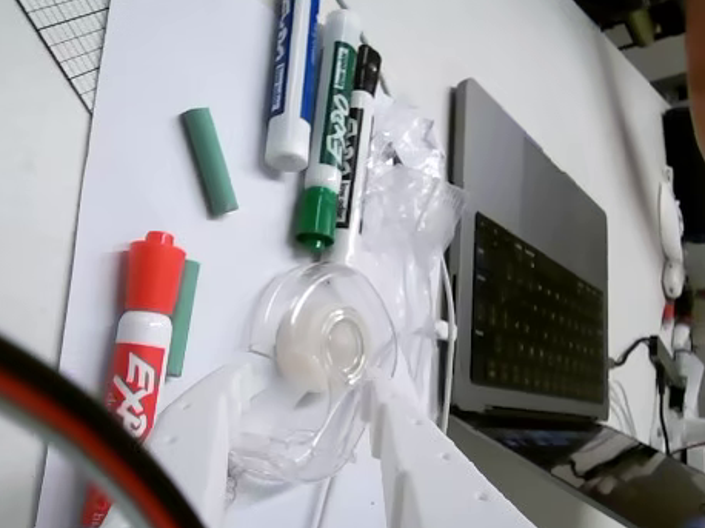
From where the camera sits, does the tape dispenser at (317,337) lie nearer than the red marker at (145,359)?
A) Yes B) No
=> B
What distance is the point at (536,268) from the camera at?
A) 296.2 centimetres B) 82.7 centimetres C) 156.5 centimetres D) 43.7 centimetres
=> D
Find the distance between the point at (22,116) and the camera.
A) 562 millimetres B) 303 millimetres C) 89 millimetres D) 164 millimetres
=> D
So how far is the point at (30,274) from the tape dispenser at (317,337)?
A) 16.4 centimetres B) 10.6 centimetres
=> B
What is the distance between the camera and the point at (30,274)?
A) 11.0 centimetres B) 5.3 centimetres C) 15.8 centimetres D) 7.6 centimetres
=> C
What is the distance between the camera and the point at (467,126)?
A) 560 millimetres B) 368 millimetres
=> B
